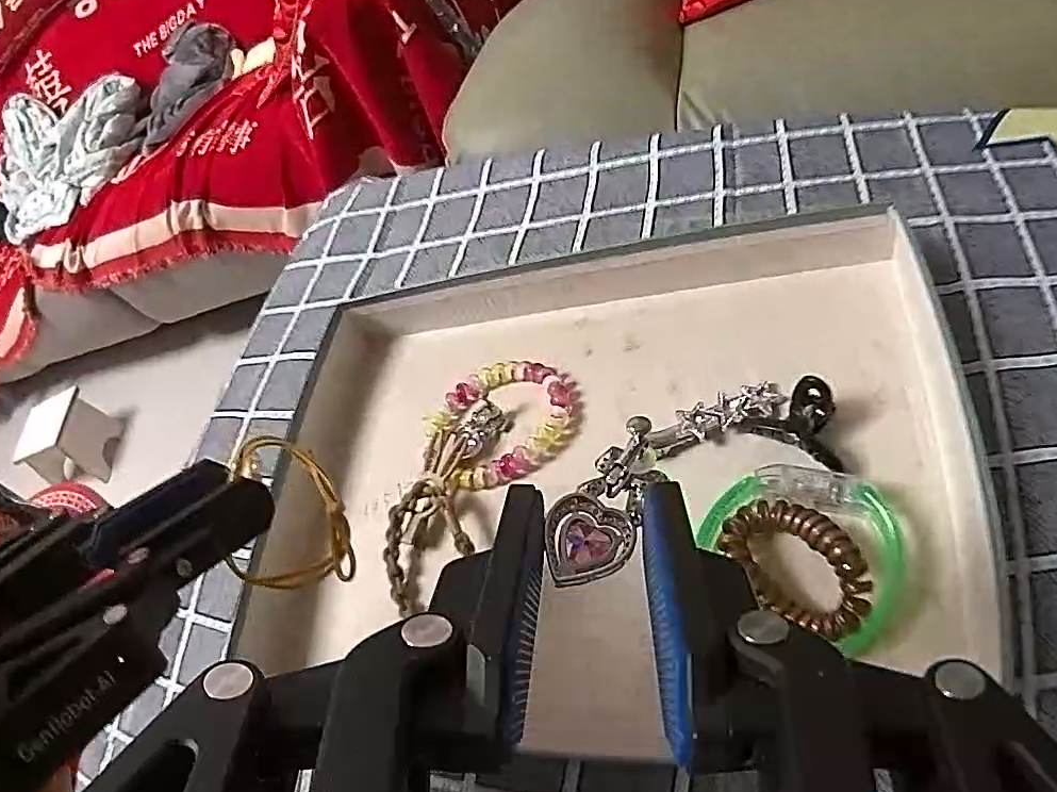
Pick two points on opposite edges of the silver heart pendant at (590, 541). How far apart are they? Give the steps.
Real size ≈ 1.7 cm
Edge pixels: (590, 496), (590, 580)
Apparent size = 580 − 496 = 84 px
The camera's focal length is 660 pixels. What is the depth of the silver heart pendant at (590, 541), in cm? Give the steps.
Depth = focal length × real size / apparent size = 660 × 1.7 / 84 = 13.4 cm
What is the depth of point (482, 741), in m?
0.062
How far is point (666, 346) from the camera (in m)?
0.292
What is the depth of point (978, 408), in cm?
22.5
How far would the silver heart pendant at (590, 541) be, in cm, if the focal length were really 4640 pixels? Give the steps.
Depth = focal length × real size / apparent size = 4640 × 1.7 / 84 = 93.9 cm
